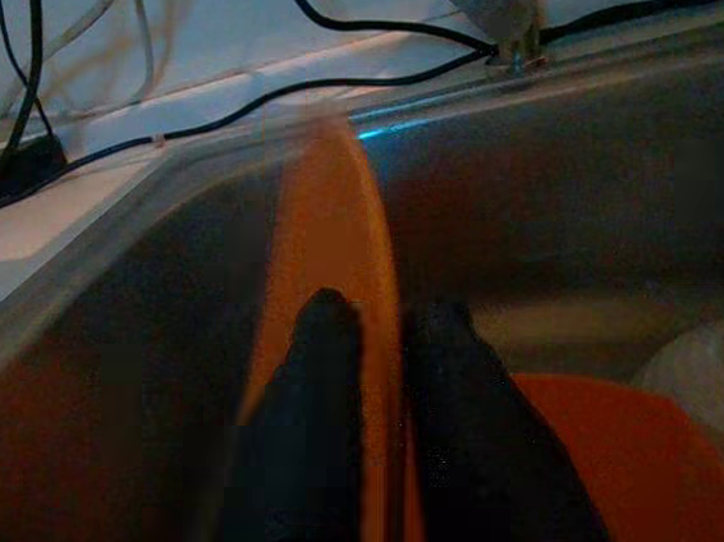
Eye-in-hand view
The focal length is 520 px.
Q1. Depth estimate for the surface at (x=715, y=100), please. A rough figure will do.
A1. Approx. 27 centimeters.

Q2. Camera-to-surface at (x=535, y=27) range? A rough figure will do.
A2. Approx. 30 centimeters.

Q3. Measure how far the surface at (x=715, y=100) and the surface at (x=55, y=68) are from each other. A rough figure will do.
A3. Approx. 48 centimeters.

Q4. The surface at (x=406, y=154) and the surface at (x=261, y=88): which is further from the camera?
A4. The surface at (x=261, y=88).

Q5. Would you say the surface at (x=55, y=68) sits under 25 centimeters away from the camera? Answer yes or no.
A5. No.

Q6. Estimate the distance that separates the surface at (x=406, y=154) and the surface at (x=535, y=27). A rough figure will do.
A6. Approx. 10 centimeters.

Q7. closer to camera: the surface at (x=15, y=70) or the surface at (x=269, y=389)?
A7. The surface at (x=269, y=389).

